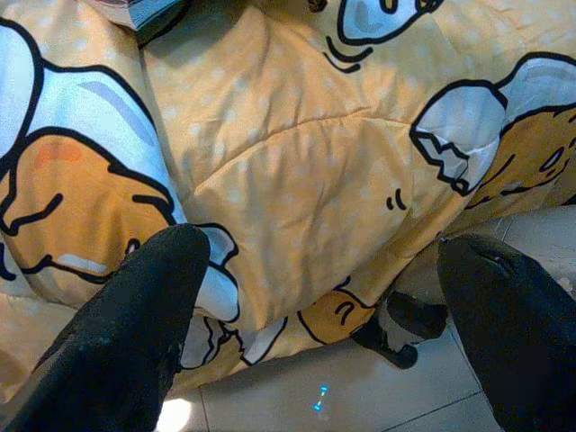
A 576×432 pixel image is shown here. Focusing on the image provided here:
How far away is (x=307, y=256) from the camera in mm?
344

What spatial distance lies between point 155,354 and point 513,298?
0.07 m

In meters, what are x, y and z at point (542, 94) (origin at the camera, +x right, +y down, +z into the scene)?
(0.244, -0.119, 0.356)

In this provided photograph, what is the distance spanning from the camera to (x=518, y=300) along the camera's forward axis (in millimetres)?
71

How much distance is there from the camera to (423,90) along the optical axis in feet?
1.03

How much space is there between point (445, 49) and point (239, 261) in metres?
0.26

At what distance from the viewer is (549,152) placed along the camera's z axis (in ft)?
1.35

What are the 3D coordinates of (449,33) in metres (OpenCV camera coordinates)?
(0.137, -0.158, 0.315)

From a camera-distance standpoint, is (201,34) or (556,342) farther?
(201,34)

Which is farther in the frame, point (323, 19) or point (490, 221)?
point (490, 221)

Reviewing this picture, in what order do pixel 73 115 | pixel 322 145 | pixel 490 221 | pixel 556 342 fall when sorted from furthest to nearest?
1. pixel 490 221
2. pixel 322 145
3. pixel 73 115
4. pixel 556 342

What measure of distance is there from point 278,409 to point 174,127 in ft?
2.08

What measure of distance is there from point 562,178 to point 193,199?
0.46 metres

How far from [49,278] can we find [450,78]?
363 mm

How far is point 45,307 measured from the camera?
28.4 centimetres

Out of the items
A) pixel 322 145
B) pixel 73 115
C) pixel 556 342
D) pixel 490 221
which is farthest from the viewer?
pixel 490 221

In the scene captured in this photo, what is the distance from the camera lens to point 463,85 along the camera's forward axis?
0.32 metres

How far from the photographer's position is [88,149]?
9.88 inches

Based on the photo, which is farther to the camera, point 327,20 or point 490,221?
point 490,221

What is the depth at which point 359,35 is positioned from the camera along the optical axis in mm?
312

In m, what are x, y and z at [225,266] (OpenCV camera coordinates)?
(-0.059, 0.045, 0.336)

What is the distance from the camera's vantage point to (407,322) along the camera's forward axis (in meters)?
0.54

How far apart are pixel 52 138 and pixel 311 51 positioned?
205 mm
